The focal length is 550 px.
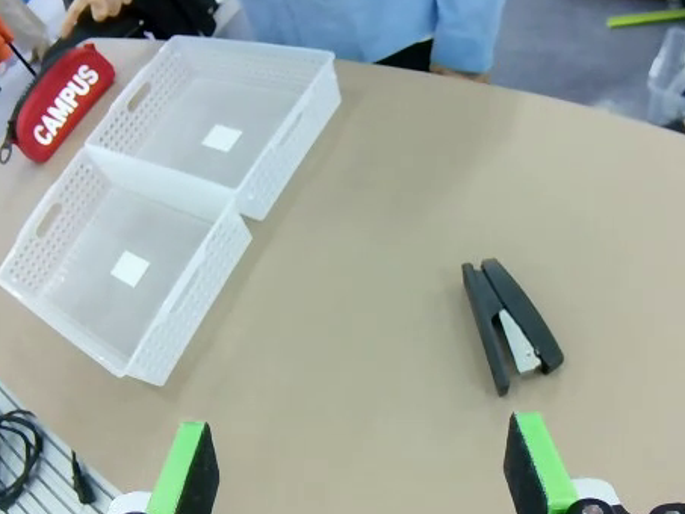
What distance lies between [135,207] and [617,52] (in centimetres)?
181.6

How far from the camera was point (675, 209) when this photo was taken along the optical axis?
479 millimetres

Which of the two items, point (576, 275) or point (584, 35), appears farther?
point (584, 35)

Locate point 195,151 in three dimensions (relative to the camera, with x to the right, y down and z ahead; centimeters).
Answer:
(-19.5, -14.0, 70.5)

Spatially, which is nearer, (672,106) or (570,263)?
(570,263)

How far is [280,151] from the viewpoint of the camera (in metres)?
0.591

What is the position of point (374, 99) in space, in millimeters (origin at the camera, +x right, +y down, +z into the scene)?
(39, -195, 660)

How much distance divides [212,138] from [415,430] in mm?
462

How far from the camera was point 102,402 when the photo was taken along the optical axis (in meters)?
0.561

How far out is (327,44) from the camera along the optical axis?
2.500 feet

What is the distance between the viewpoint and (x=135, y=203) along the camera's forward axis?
692mm

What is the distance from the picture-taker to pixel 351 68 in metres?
0.699

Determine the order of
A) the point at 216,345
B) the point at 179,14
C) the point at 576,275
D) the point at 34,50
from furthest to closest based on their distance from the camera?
the point at 34,50, the point at 179,14, the point at 216,345, the point at 576,275

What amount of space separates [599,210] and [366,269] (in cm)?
24.2

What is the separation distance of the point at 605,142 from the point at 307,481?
1.500 ft

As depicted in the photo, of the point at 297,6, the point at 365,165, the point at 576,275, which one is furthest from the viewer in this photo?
the point at 297,6

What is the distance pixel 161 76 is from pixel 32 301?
363mm

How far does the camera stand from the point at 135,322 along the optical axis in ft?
1.964

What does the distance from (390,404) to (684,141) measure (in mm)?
420

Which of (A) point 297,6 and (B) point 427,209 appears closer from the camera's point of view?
(B) point 427,209

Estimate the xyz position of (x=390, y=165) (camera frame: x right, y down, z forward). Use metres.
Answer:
(0.053, -0.102, 0.603)

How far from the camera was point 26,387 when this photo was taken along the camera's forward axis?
0.605 metres

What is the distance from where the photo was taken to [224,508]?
0.467 metres
